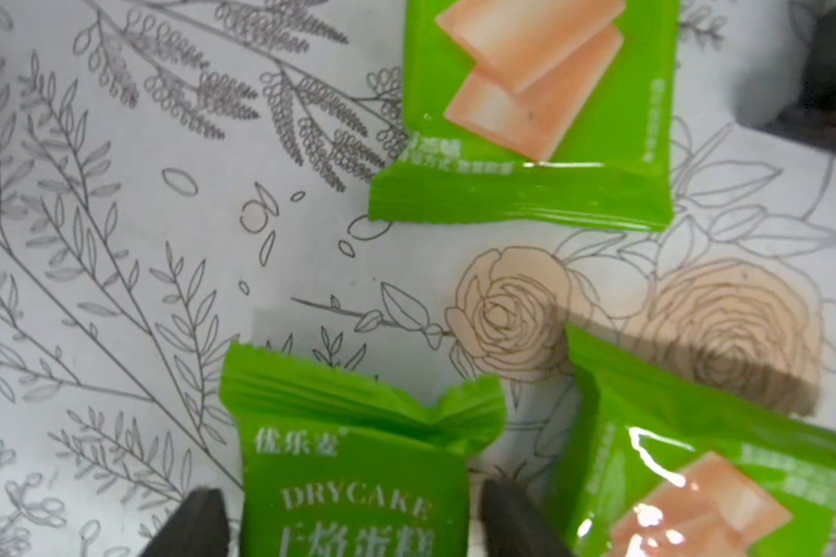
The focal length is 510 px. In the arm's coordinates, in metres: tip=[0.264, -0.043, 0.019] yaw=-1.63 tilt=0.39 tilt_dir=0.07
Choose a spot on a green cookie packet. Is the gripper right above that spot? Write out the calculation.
Green cookie packet: pixel (341, 553)
Spot straight below the gripper: (347, 507)
Gap right in the picture ≈ 0.000 m
Gap up in the picture ≈ -0.002 m
Picture right, in the arm's axes = (cos(yaw), sin(yaw)) = (cos(-1.63), sin(-1.63)) = (-0.059, -0.998)
Picture up, in the arm's axes = (-sin(yaw), cos(yaw)) = (0.998, -0.059)
Move = gap right × picture right + gap up × picture up = 0.000 × (-0.059, -0.998) + (-0.002) × (0.998, -0.059) = (-0.002, 0.000) m
Goal = tip + move = (0.264, -0.043) + (-0.002, 0.000) = (0.262, -0.043) m
Length of the move = √((-0.002)² + 0.000²) = 0.002 m
Lined up (within 0.02 m)? 0.002 < 0.02, so yes
